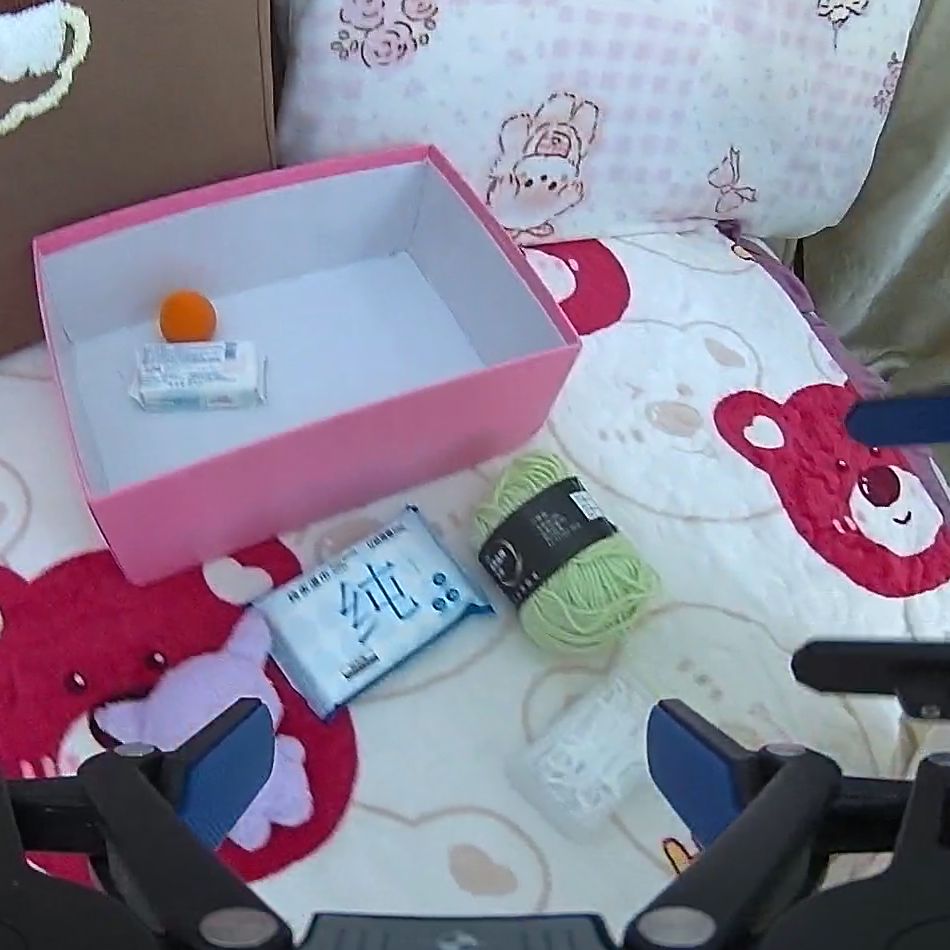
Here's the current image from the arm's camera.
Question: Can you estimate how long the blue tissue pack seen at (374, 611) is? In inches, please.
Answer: 5 in

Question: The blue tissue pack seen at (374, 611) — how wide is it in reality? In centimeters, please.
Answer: 7 cm

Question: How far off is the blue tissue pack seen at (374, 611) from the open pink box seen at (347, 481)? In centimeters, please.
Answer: 8 cm

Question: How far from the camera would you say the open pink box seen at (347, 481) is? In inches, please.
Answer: 17 in

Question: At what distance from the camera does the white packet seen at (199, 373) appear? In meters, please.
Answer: 0.46 m

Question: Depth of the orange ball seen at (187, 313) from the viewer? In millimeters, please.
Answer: 467 mm

